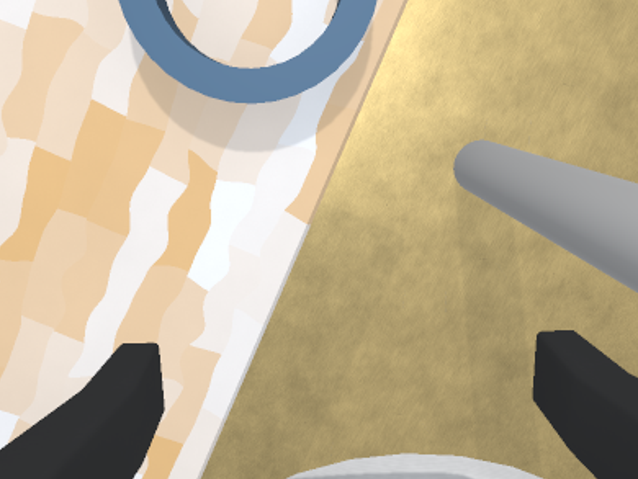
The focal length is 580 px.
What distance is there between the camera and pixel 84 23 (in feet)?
0.80

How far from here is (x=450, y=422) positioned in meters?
1.11

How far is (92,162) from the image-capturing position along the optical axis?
0.851 ft

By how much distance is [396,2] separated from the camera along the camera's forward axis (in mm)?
248

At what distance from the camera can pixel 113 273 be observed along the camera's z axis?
0.27 metres

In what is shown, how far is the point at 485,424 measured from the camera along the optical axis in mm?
1114

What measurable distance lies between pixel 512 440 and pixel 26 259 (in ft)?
3.47

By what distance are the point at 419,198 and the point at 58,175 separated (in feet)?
2.60

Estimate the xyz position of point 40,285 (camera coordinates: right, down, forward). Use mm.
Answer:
(-131, 21, 273)

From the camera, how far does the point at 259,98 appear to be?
232mm

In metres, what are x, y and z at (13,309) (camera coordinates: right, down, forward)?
(-0.145, 0.033, 0.276)

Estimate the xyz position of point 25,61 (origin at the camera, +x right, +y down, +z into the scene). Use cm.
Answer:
(-12.7, -7.7, 24.7)

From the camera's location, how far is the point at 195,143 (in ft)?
0.85

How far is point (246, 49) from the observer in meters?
0.25
